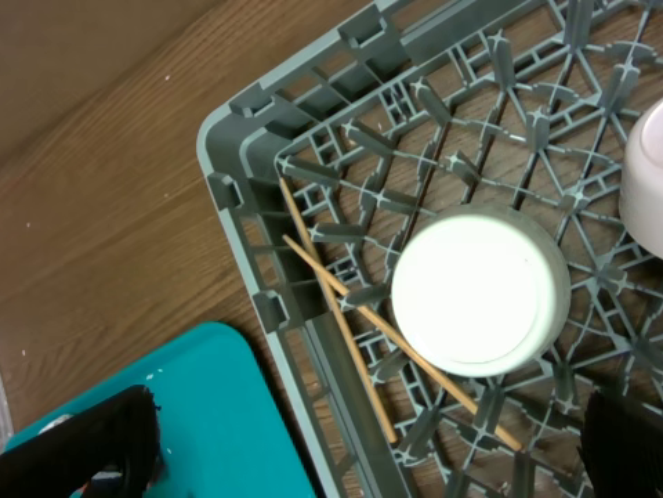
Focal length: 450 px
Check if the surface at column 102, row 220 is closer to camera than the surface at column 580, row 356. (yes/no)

no

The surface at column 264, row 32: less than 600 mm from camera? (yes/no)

yes

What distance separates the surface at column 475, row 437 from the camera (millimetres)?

337

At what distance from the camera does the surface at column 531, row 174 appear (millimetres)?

327

